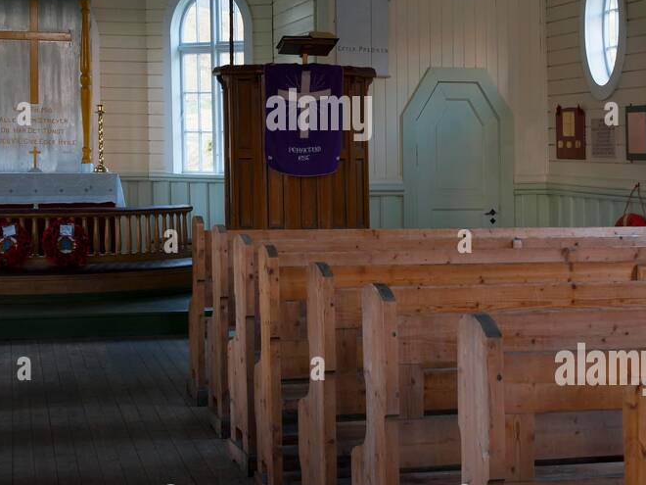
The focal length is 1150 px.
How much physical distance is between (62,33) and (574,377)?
35.4ft

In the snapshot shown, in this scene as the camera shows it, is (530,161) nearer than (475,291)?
No

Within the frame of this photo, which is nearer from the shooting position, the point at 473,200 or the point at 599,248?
the point at 599,248

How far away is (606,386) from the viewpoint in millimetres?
2406

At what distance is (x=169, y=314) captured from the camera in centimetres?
808

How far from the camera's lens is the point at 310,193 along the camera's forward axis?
26.1 feet

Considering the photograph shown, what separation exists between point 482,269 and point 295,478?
3.50ft

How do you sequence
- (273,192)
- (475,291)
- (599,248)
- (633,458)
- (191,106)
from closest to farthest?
(633,458)
(475,291)
(599,248)
(273,192)
(191,106)

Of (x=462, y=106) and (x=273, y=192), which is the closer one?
(x=273, y=192)

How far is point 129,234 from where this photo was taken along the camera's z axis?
8.89 meters

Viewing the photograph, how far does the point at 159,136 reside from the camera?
13.1 m

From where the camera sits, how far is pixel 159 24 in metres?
13.1

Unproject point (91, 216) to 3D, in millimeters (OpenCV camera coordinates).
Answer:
(-1754, -202, 8689)

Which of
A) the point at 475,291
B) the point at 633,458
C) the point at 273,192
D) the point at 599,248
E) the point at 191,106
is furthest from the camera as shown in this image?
the point at 191,106

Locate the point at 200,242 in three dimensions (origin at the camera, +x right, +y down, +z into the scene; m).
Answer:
(-0.67, 0.00, 6.28)

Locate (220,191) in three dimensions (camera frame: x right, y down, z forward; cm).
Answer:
(-112, -56, 1254)

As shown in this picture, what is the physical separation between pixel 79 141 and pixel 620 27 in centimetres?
624

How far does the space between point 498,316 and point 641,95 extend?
245 inches

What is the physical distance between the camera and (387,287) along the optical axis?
124 inches

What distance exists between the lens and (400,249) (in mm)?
5177

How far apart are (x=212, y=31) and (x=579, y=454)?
1066 centimetres

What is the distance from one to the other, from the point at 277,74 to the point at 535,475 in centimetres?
527

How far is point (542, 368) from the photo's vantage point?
7.82 ft
